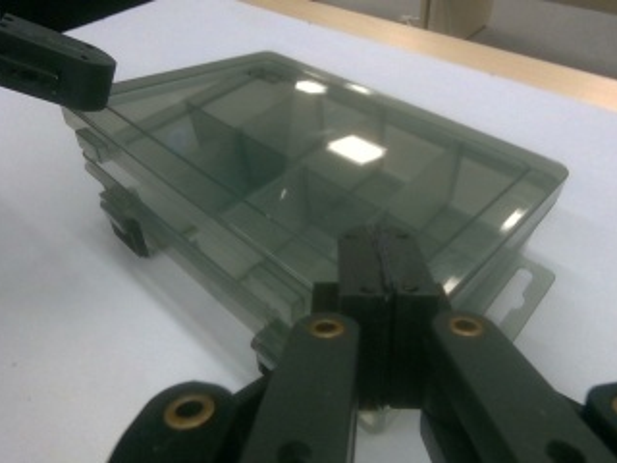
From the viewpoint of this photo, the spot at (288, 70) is twenty-seven centimetres away.
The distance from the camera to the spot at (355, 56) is thirty-seven centimetres.
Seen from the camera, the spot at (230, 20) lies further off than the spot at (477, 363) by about thirty-nine centimetres.
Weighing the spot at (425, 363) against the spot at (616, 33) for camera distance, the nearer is the spot at (425, 363).
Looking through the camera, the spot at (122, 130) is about twenty-three centimetres away.
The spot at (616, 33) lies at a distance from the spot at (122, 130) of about two hundred forty-four centimetres.
